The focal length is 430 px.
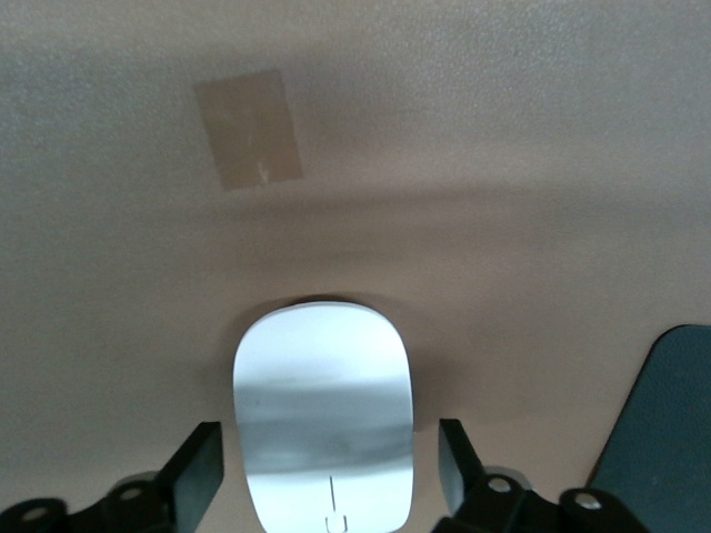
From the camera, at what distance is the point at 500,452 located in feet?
0.586

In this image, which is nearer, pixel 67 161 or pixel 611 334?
pixel 67 161

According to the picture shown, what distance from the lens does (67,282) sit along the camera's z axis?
134 millimetres

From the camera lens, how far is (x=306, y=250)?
0.136m

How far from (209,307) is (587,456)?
0.168 m

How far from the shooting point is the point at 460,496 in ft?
0.389

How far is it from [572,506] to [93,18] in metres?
0.164

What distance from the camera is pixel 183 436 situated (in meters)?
0.162

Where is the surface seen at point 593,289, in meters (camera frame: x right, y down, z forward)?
(0.082, 0.006, 0.150)

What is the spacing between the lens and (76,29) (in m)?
0.107

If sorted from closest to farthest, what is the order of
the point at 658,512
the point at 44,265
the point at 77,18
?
the point at 77,18 < the point at 44,265 < the point at 658,512

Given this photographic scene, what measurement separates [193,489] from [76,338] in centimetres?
6.3

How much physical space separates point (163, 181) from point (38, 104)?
36 millimetres

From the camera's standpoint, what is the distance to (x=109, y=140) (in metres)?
0.118

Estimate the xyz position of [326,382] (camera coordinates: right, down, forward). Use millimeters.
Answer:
(-11, 37, 143)

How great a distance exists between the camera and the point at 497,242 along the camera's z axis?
0.140 meters

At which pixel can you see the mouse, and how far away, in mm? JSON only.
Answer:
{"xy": [322, 390], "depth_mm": 143}

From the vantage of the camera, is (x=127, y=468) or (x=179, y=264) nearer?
(x=179, y=264)
